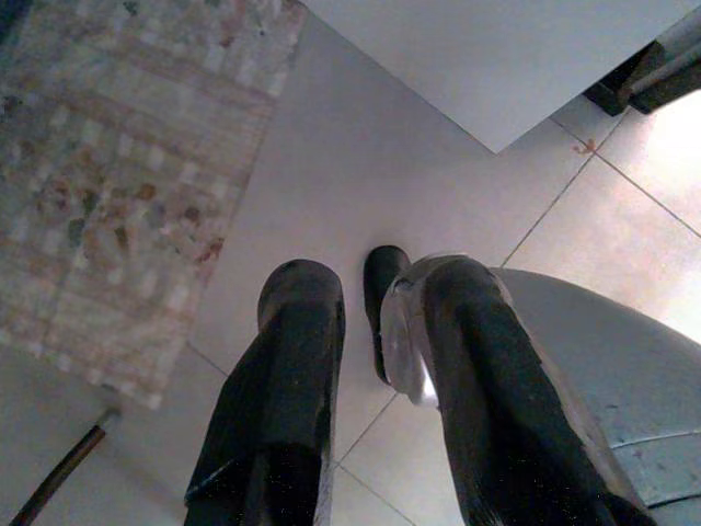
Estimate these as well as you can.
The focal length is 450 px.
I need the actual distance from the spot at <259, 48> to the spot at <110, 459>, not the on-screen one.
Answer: around 624 mm
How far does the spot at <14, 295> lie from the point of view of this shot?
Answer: around 641 mm
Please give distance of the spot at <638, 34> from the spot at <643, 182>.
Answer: around 406 mm
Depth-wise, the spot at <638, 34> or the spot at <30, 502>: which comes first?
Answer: the spot at <638, 34>
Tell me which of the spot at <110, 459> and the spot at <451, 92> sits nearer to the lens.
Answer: the spot at <451, 92>
